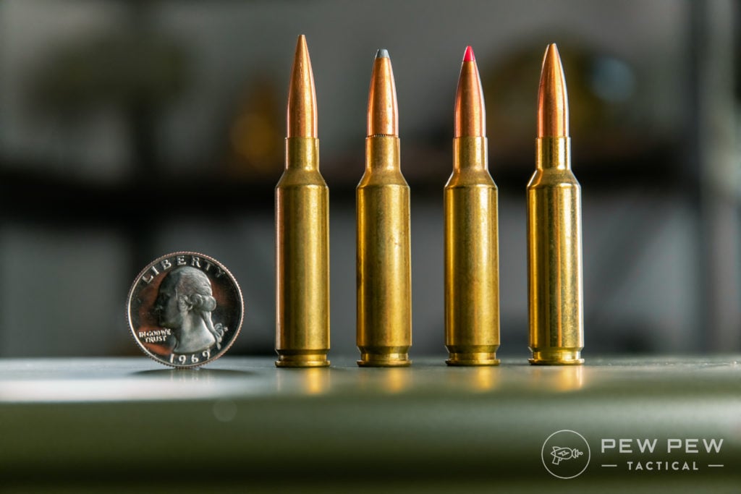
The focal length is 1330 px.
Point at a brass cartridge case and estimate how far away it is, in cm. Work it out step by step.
Location: (382, 257)
Endpoints: (382, 135), (384, 364)
Size in the image = sqrt((384 - 382)**2 + (364 - 135)**2) = 229 px
True size ~ 4.8 cm
Depth = focal length * true size / size in the image = 1330 * 4.8 / 229 = 27.9 cm
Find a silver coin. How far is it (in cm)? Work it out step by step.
Location: (184, 309)
Endpoints: (129, 328), (239, 290)
Size in the image = sqrt((239 - 129)**2 + (328 - 290)**2) = 116 px
True size ~ 2.4 cm
Depth = focal length * true size / size in the image = 1330 * 2.4 / 116 = 27.5 cm
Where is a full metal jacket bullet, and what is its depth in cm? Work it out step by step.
Location: (302, 230)
Endpoints: (300, 366), (302, 35)
Size in the image = sqrt((302 - 300)**2 + (366 - 35)**2) = 331 px
True size ~ 6.9 cm
Depth = focal length * true size / size in the image = 1330 * 6.9 / 331 = 27.7 cm
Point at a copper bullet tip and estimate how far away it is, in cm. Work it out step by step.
Location: (302, 95)
Endpoints: (302, 34), (302, 136)
Size in the image = 136 - 34 = 102 px
True size ~ 2.2 cm
Depth = focal length * true size / size in the image = 1330 * 2.2 / 102 = 28.7 cm
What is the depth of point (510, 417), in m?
0.232
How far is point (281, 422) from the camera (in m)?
0.230
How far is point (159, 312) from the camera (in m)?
0.278
